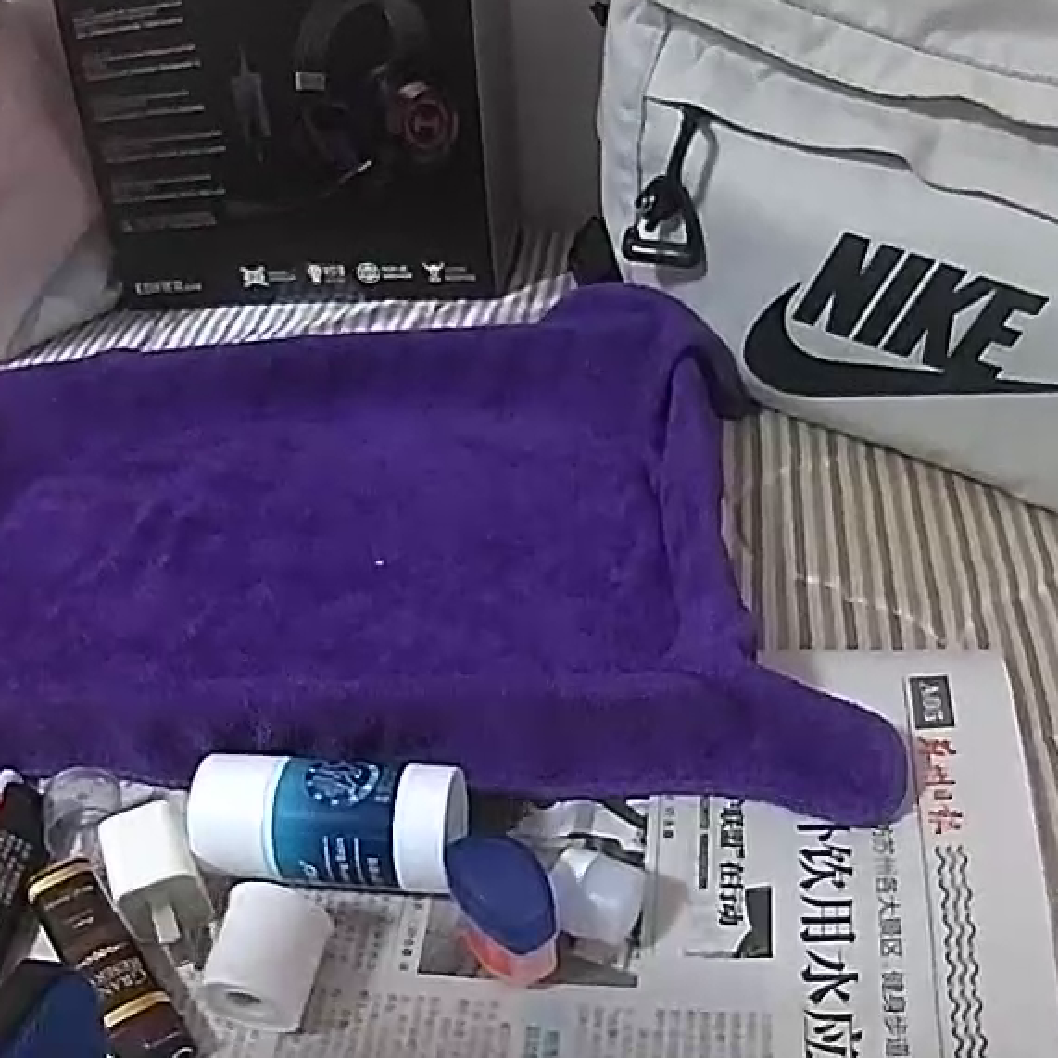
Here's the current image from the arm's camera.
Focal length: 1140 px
The bottle @ <293, 821> and the purple towel differ in depth, and the closer of them is the bottle.
A gripper closing on the bottle @ <293, 821> needs an opening of about 34 mm.
Along the camera's viewing axis, the white roll @ <273, 929> is 284 mm out.
